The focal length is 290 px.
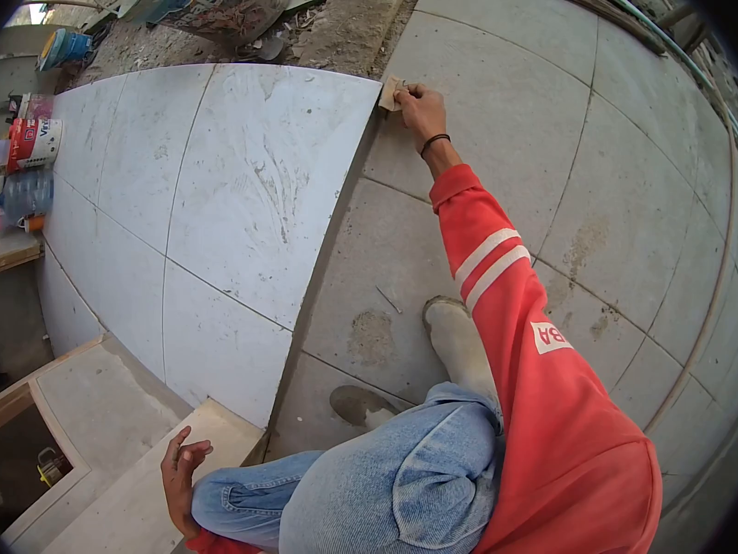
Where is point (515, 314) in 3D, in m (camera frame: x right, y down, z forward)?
(0.155, 0.039, 0.270)

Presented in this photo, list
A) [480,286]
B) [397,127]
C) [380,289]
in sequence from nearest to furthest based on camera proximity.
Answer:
[480,286], [397,127], [380,289]

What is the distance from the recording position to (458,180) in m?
0.341

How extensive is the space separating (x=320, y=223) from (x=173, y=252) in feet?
1.408

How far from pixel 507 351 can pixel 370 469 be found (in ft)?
0.596

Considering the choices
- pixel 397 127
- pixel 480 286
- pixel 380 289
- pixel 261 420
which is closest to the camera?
pixel 480 286

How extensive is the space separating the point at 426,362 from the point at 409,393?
0.093 metres

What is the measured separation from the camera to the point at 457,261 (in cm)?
35.2

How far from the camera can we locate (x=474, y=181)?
0.343m

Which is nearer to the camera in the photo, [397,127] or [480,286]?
[480,286]

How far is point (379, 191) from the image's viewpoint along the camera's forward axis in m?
0.504

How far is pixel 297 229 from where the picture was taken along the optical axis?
19.60 inches

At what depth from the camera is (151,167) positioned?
554 mm

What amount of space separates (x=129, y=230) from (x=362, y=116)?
0.771 metres

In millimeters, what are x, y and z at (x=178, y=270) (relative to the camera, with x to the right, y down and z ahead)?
(-487, -19, 608)

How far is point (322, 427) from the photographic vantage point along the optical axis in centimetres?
68.0

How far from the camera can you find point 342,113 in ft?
1.404

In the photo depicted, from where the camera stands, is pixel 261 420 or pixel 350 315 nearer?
pixel 350 315

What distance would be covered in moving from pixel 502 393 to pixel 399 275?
0.323 meters

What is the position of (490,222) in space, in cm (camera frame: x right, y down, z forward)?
(15.1, -6.7, 32.5)

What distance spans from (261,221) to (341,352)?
1.057 feet

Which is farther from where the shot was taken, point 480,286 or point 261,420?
point 261,420

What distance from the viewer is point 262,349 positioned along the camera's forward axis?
1.925 ft
